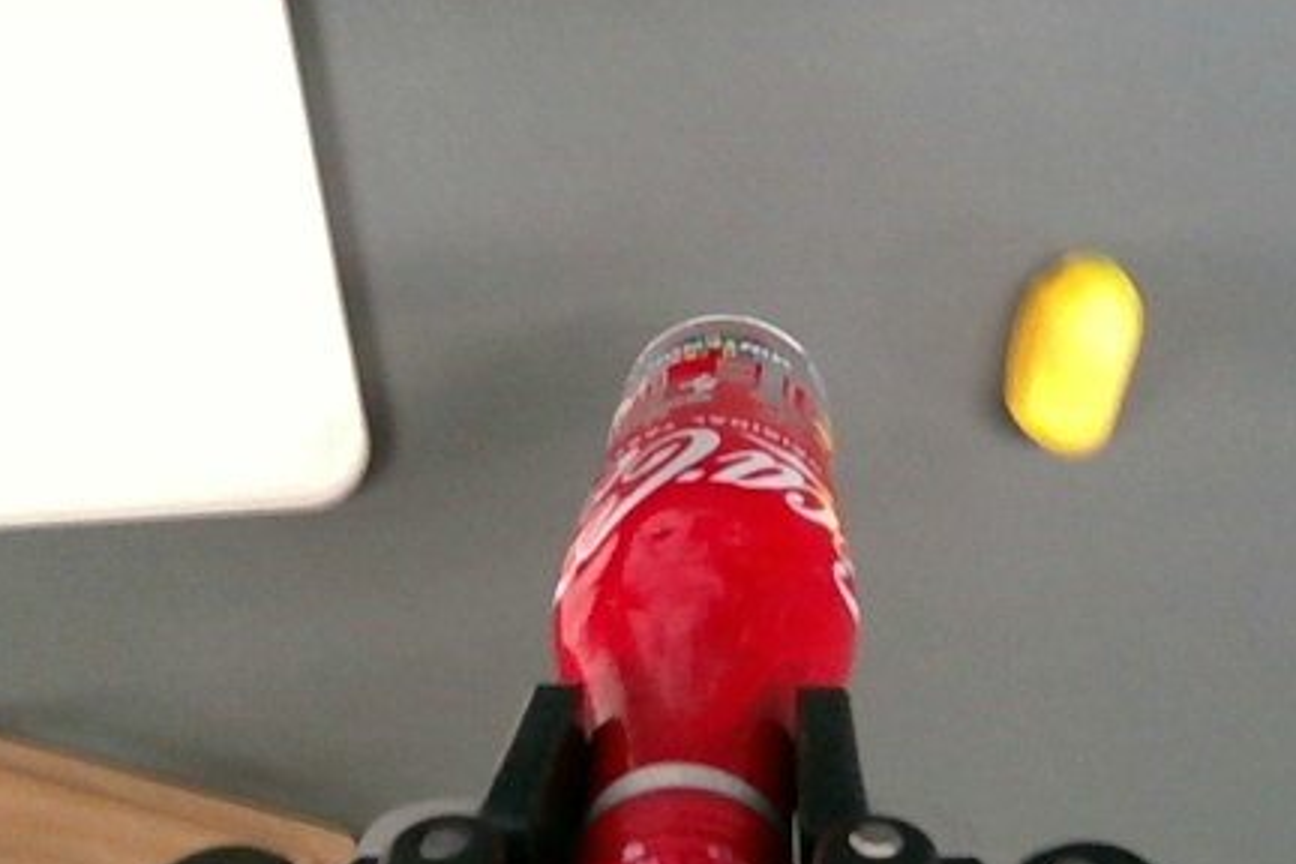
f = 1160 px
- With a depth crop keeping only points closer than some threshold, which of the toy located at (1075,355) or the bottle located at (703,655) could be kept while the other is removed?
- the bottle
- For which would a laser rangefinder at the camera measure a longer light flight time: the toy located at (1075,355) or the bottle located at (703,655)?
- the toy
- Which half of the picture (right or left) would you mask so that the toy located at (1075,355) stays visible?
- left
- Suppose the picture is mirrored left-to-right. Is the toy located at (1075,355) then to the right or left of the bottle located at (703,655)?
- left
